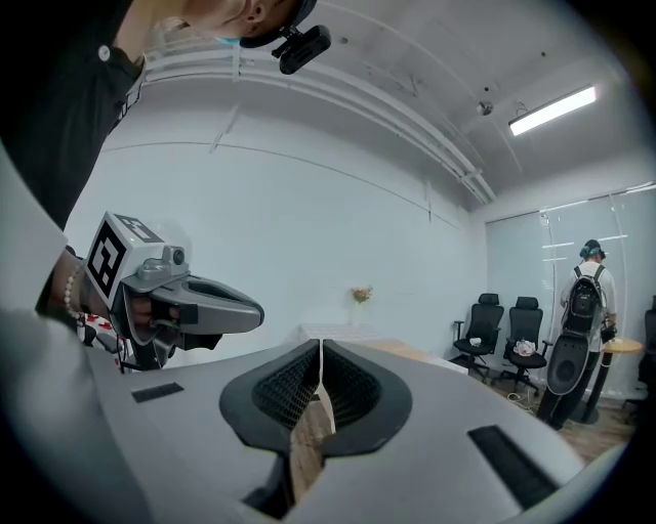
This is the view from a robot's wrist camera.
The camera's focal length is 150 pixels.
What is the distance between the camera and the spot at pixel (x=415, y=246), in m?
1.59

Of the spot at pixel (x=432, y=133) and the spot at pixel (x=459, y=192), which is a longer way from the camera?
spot at pixel (x=459, y=192)

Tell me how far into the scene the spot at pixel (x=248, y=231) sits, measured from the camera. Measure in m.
1.08

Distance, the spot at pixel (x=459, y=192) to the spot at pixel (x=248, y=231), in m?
3.28

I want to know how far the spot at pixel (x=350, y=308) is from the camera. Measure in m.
1.29

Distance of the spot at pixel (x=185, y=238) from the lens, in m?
0.92

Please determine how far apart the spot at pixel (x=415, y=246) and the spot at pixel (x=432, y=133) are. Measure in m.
1.25

